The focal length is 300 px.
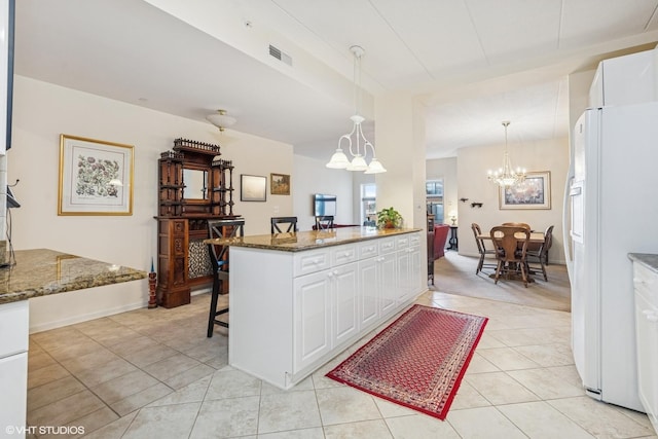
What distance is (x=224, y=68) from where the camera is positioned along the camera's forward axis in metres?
2.79

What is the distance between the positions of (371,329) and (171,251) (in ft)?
8.58

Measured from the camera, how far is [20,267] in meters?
1.31

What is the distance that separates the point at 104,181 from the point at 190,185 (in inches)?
38.8

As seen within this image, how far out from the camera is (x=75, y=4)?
1943mm

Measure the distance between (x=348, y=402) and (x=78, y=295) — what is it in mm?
3214

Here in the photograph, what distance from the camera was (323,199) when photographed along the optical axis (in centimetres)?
876

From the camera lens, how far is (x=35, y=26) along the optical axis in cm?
215

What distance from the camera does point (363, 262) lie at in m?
2.64

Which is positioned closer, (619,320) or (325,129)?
(619,320)

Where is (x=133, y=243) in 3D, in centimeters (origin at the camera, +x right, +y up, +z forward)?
(-244, -29, 377)

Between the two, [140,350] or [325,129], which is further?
[325,129]

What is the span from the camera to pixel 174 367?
7.47 ft

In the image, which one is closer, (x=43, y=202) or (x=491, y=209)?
(x=43, y=202)

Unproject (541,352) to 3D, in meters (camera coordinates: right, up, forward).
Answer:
(1.72, -1.08, 2.46)

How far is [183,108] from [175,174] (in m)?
0.85

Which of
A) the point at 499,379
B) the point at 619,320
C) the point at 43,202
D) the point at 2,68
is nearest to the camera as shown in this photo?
the point at 2,68

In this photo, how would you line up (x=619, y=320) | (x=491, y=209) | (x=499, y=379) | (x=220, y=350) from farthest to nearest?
(x=491, y=209), (x=220, y=350), (x=499, y=379), (x=619, y=320)

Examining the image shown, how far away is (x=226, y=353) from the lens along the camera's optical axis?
2.51m

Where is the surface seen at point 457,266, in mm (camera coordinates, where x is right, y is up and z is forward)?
(2663, -984, 6297)

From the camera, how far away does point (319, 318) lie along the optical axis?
84.4 inches

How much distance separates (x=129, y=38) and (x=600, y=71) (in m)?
3.84

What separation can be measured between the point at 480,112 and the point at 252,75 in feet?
13.1
